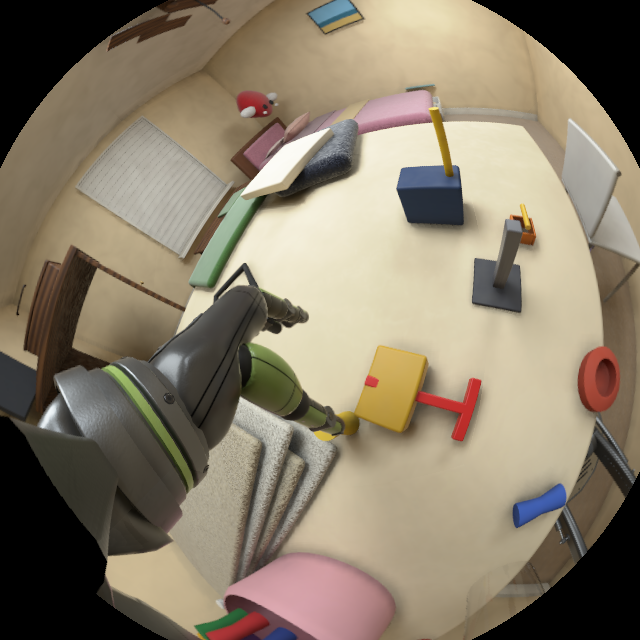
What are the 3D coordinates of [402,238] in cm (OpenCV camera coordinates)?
(20.6, -20.4, 47.9)

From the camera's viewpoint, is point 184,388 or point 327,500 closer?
point 184,388

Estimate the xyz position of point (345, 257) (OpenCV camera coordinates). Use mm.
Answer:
(68, -168, 553)

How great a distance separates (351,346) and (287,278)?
1.037ft

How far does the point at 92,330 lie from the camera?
1596 millimetres

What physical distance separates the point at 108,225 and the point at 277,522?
3.274m

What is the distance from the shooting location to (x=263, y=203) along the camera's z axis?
1007 mm

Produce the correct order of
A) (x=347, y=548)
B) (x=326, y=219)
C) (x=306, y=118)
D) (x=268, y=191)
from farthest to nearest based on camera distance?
1. (x=306, y=118)
2. (x=268, y=191)
3. (x=326, y=219)
4. (x=347, y=548)

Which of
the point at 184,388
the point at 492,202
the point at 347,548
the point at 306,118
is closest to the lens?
the point at 184,388

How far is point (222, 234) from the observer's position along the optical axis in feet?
3.338

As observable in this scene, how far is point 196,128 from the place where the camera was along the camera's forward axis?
1.963 metres

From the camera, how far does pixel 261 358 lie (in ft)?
0.316

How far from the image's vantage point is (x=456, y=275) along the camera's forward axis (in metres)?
0.377

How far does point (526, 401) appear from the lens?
0.736 feet

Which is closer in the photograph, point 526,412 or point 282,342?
point 526,412

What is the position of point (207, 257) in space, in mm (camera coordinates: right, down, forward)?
(-606, -337, 1007)

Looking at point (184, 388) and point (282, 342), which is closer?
point (184, 388)

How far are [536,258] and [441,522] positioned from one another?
0.560 metres

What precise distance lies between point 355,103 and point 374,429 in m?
3.555

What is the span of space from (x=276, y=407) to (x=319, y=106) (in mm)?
4091

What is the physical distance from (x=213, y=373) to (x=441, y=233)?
1.756ft

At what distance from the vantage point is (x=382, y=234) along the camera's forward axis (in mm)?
516

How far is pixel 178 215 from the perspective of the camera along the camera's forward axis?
2.253m
